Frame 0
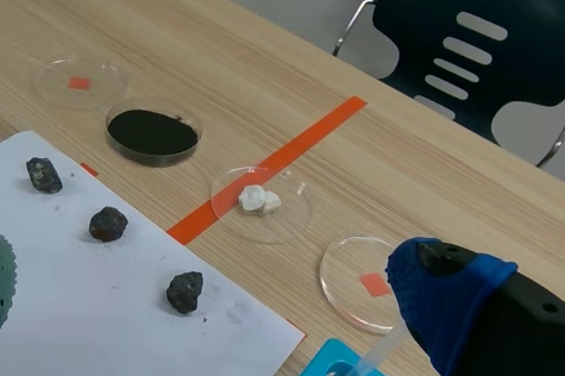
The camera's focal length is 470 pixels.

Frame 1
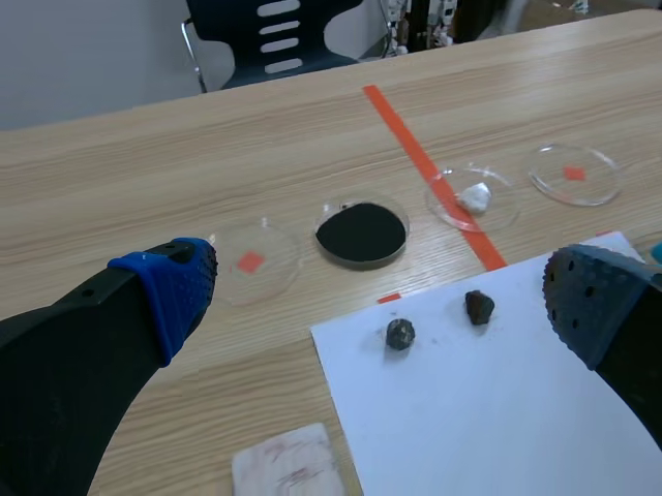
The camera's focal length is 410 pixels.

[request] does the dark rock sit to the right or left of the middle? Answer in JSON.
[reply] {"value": "right"}
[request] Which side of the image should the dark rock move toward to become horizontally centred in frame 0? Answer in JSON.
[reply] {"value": "right"}
